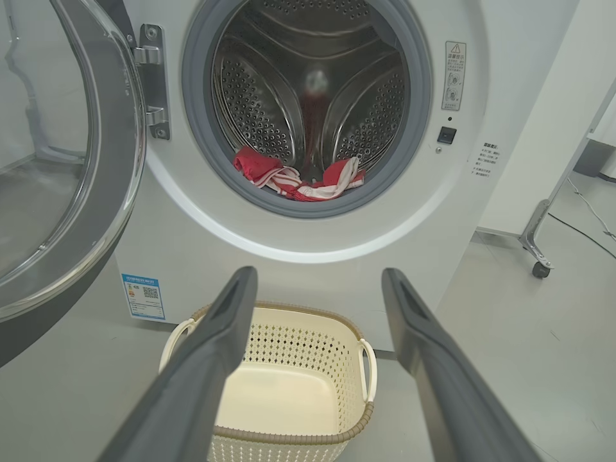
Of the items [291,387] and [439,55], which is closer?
[439,55]

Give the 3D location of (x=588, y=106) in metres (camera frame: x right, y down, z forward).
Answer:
(0.851, -0.380, 0.874)

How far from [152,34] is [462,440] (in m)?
0.47

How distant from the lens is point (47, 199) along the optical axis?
0.963 feet

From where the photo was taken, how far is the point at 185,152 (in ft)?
1.47

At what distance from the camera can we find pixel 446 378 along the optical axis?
5.9 cm

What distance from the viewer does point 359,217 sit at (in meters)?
0.49

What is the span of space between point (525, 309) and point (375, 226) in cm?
69.0

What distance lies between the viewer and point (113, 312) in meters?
0.64

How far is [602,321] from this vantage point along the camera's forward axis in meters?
0.88

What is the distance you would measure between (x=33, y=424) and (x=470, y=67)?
0.78m

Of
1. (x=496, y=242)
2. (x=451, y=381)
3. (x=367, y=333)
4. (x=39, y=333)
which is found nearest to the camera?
(x=451, y=381)

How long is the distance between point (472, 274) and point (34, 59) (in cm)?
109.6

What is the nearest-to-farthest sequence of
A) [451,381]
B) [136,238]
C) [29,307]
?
[451,381] < [29,307] < [136,238]

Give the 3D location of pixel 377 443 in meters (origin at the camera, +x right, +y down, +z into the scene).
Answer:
(0.113, 0.348, 0.502)

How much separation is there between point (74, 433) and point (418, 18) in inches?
28.51

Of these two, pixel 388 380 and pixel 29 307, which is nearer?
pixel 29 307

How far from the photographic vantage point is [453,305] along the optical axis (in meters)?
0.85

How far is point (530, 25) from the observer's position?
328 mm

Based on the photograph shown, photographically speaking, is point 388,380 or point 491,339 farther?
point 491,339

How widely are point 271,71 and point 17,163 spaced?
0.53 metres

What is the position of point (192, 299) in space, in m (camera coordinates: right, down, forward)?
(-0.208, 0.126, 0.570)

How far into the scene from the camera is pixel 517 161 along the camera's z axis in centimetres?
98.8
